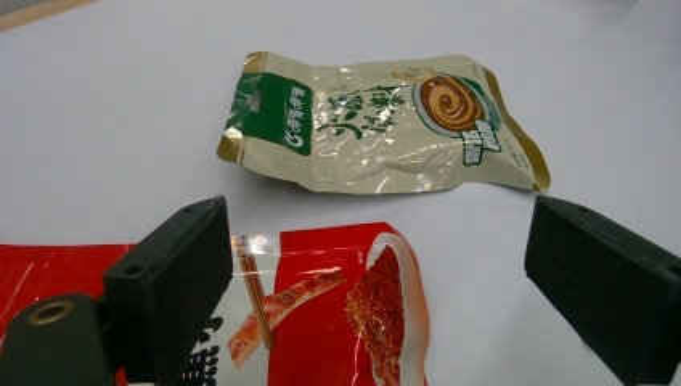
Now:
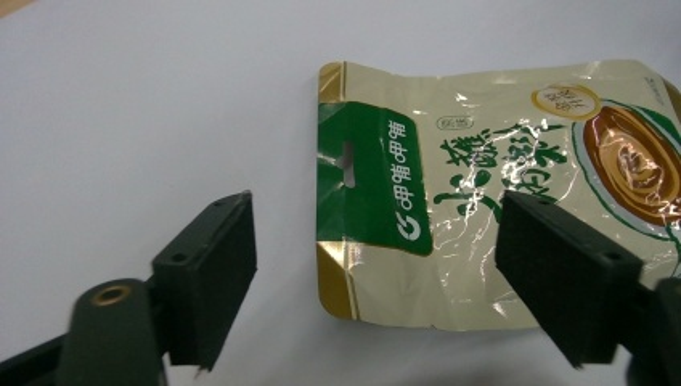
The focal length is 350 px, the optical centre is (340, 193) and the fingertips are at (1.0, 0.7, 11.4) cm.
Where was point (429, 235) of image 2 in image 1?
[309, 146]
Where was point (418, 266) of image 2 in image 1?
[295, 157]
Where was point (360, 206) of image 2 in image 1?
[258, 122]
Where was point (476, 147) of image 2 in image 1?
[350, 99]
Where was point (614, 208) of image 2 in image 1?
[431, 125]
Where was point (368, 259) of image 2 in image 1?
[256, 144]
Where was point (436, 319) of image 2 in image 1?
[300, 180]
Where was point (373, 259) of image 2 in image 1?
[260, 145]
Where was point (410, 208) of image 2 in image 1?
[298, 131]
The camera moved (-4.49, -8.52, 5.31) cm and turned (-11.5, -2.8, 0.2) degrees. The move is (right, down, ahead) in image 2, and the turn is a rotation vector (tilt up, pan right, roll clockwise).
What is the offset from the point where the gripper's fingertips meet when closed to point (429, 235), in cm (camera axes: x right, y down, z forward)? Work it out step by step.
In image 1: (309, 146)
Lens distortion: small
With the camera's turn undone = (309, 146) rotated by (11.5, 2.8, -0.2) degrees = (325, 72)
Disparity in y = 72 - 235 = -163 px
Pixels from centre = 72 - 193 = -121 px
Depth = (focal length · move down - pixels from centre · move ahead) / disparity = (350 · (-8.52) - (-121) · 5.31) / (-163) = (-2982 - (-642.51)) / (-163) = -2339.49 / (-163) = 14.4 cm
Right of the camera = (x - centre x) · depth / focal length = (429 - 340) · 14.4 / 350 = 3.7 cm
Down from the camera = (y - centre y) · depth / focal length = (235 - 193) · 14.4 / 350 = 1.7 cm
Offset = (right, down, depth) - fingertips = (3.7, 1.7, 14.4) - (1.0, 0.7, 11.4) = (2.7, 1.0, 3.0) cm
Between the fingers? no
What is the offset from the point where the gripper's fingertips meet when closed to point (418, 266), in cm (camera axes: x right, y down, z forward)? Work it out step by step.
In image 1: (295, 157)
Lens distortion: small
With the camera's turn undone = (295, 157) rotated by (11.5, 2.8, -0.2) degrees = (311, 84)
Disparity in y = 84 - 266 = -182 px
Pixels from centre = 84 - 193 = -109 px
Depth = (focal length · move down - pixels from centre · move ahead) / disparity = (350 · (-8.52) - (-109) · 5.31) / (-182) = (-2982 - (-578.79)) / (-182) = -2403.21 / (-182) = 13.2 cm
Right of the camera = (x - centre x) · depth / focal length = (418 - 340) · 13.2 / 350 = 2.9 cm
Down from the camera = (y - centre y) · depth / focal length = (266 - 193) · 13.2 / 350 = 2.8 cm
Offset = (right, down, depth) - fingertips = (2.9, 2.8, 13.2) - (1.0, 0.7, 11.4) = (1.9, 2.1, 1.8) cm
Between the fingers? no
